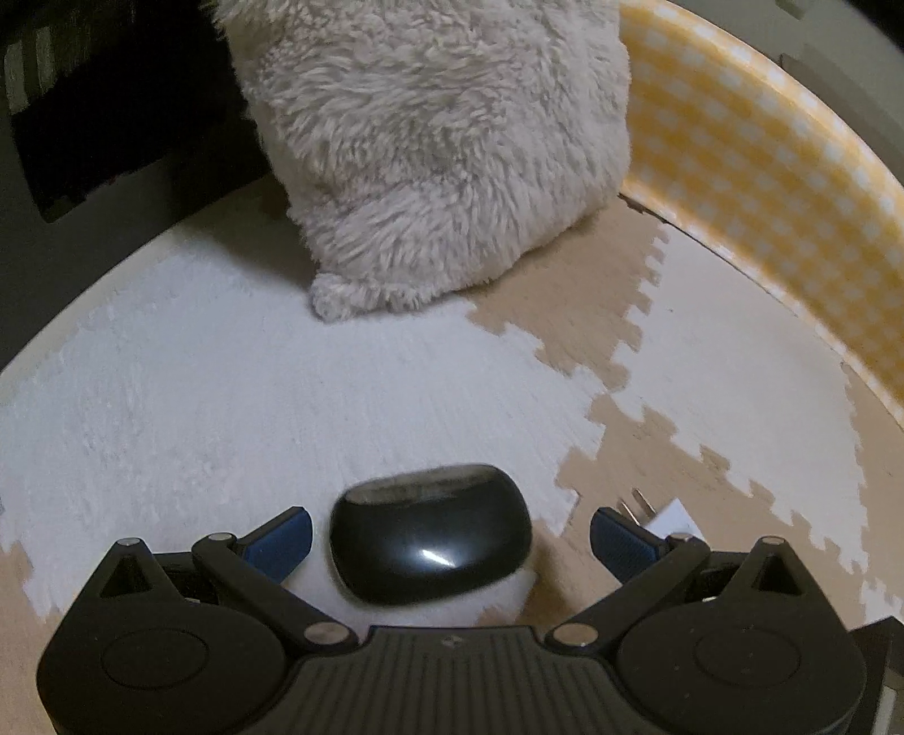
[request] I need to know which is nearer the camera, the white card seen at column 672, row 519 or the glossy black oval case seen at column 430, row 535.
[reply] the glossy black oval case
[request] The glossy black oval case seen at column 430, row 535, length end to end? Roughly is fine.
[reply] approx. 3 in
